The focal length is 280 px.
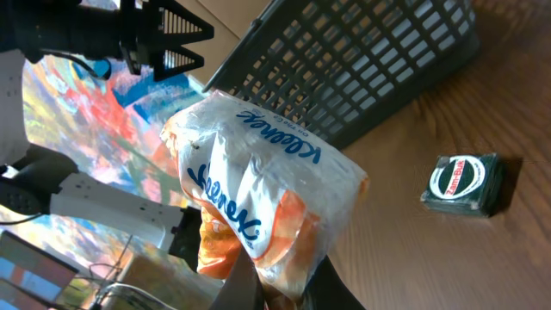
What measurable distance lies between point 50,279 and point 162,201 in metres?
0.69

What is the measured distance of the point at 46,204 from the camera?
420 millimetres

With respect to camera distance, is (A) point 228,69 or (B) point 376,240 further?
(A) point 228,69

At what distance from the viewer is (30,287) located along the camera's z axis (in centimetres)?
130.2

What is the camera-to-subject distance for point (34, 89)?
1002 millimetres

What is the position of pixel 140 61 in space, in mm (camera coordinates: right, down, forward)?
(-156, -109, 329)

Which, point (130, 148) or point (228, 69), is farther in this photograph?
point (130, 148)

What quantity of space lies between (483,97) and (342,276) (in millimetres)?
300

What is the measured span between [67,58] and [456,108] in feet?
1.74

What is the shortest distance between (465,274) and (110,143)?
1204 millimetres

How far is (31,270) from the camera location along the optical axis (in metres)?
1.31

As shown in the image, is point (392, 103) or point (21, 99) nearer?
point (21, 99)

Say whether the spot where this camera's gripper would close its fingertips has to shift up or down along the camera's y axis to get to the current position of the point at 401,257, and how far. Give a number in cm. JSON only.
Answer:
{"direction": "down", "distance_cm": 8.3}

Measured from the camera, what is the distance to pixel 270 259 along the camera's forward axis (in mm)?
68

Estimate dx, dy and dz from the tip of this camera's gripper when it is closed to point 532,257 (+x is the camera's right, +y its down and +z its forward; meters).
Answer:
(0.213, 0.050, 0.133)

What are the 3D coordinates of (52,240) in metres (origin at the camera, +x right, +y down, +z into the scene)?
(-1.195, 0.473, 1.502)

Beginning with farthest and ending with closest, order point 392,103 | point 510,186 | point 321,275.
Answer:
point 392,103
point 510,186
point 321,275

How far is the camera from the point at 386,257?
0.33 m

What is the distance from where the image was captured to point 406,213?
34.7 centimetres

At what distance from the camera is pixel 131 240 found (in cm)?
145.4

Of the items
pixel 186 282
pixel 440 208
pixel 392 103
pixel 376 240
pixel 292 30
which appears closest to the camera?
pixel 440 208

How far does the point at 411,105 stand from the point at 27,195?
0.61 m

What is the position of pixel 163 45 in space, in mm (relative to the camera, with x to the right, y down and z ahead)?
(-125, -123, 316)

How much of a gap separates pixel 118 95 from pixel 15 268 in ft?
3.38

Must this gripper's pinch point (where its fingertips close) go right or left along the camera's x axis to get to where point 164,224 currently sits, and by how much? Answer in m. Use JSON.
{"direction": "left", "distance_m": 0.184}

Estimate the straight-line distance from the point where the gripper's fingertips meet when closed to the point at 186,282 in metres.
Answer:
1.67

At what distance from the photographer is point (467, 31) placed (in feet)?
1.32
